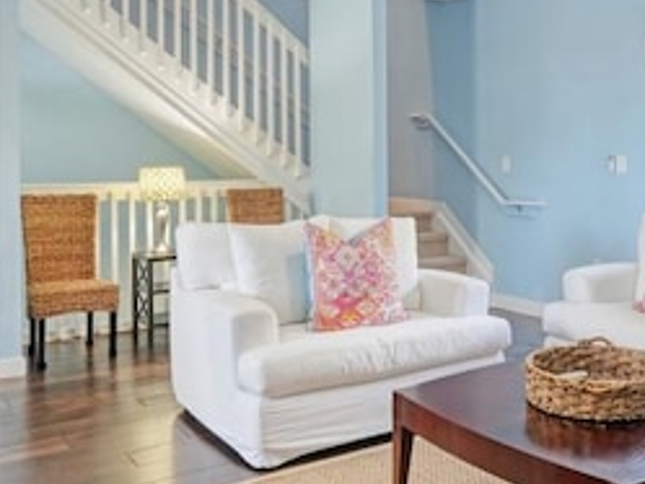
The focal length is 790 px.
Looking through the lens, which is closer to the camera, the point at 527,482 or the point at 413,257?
the point at 527,482

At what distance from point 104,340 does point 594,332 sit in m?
3.33

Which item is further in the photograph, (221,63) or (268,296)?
(221,63)

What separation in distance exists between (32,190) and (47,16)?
120 cm

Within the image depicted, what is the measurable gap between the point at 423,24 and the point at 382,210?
202 cm

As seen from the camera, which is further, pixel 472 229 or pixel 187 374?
pixel 472 229

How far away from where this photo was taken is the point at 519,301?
5.92 meters

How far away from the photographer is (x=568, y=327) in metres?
3.56

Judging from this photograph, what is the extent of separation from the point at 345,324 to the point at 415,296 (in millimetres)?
575

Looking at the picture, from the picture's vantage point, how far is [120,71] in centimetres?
563

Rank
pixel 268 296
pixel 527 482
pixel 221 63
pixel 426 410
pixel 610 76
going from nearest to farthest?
pixel 527 482, pixel 426 410, pixel 268 296, pixel 610 76, pixel 221 63

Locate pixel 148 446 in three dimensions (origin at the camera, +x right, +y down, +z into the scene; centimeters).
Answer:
(-66, 81, 347)

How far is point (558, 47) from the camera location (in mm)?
5408

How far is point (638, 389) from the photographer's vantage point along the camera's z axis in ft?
6.87

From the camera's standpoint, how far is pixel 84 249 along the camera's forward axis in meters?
5.19

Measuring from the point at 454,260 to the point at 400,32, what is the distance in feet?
6.30

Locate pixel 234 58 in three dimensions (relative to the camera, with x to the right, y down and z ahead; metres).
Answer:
(-0.66, -1.46, 6.38)

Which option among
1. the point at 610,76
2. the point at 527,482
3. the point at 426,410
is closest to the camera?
the point at 527,482

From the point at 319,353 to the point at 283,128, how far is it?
340 centimetres

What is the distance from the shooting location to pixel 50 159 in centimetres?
674

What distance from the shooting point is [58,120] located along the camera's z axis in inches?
265

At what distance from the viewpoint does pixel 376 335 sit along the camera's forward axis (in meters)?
3.34

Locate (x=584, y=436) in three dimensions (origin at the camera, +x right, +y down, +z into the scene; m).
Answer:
(0.69, 0.51, 2.04)
